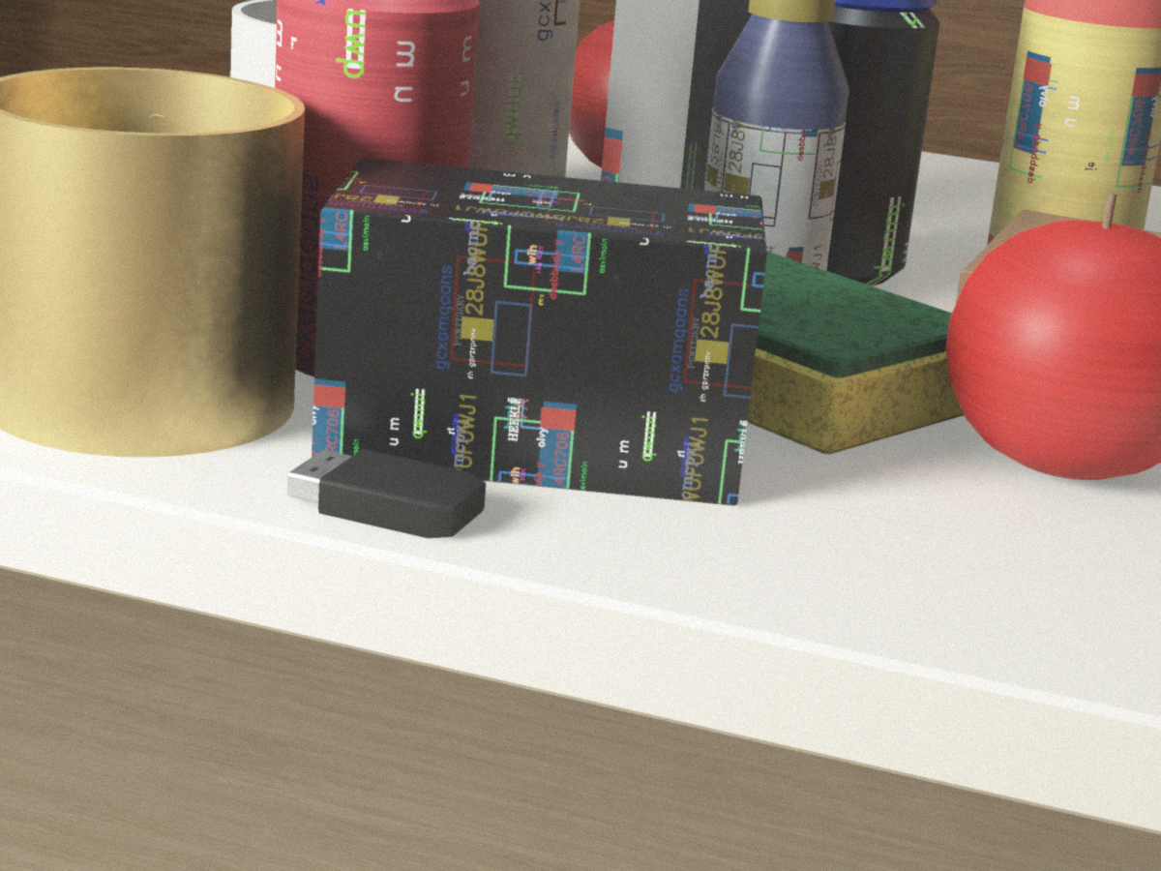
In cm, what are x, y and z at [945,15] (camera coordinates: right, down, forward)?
(68.2, -78.3, 381.3)

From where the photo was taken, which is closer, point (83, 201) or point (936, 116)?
point (83, 201)

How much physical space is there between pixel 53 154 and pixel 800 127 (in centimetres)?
27.8

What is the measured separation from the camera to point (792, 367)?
618 millimetres

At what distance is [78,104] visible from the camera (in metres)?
0.614

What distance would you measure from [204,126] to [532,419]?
148 millimetres

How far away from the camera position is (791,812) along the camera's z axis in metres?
2.198

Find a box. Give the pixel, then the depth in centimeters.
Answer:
(540,328), 55.6 centimeters

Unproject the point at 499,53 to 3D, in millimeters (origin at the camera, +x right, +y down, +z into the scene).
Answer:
(-26, -122, 654)

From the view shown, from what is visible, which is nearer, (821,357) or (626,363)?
(626,363)

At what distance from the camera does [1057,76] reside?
0.786m

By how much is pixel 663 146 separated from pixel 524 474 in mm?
269

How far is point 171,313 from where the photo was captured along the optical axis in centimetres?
55.7

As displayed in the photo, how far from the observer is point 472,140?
664mm

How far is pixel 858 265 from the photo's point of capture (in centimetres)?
78.4

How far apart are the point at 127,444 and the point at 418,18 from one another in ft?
0.494

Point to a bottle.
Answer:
(783, 124)

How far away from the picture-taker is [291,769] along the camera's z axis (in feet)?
7.203
